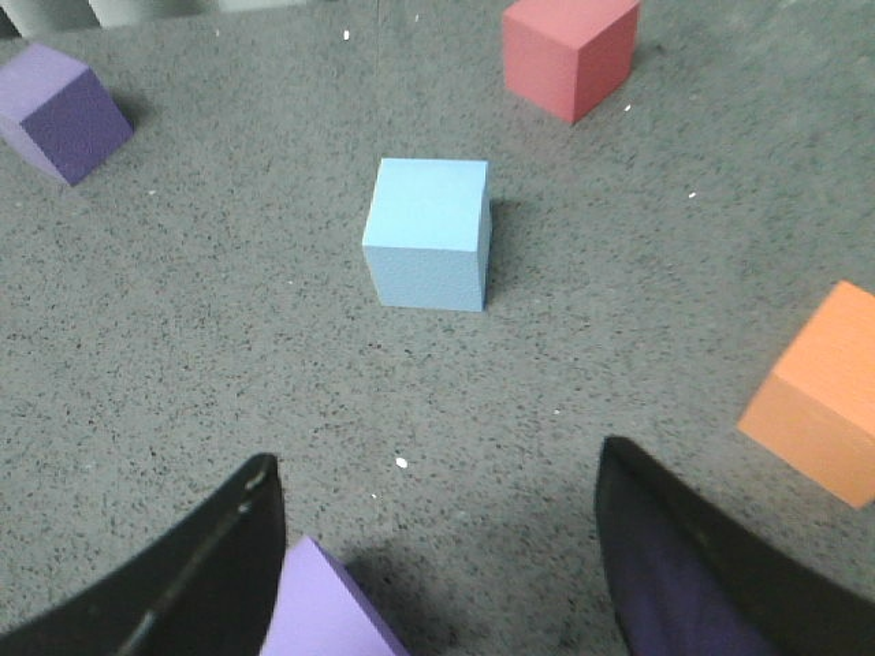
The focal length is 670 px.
Compared with the jaws, the orange cube @ (x=810, y=413) is off to the right.
Along the tool axis, the orange cube @ (x=810, y=413) sits beyond the tool tip by 15.0 centimeters.
The lateral shift required before the jaws line up with the purple cube @ (x=62, y=122) is 24.8 centimeters to the left.
For the TCP to aim directly at the red cube @ (x=569, y=48), the required in-plane correction is 7.6 centimeters to the right and 7.7 centimeters up.
The red cube @ (x=569, y=48) has a depth from the camera of 40.5 centimeters.
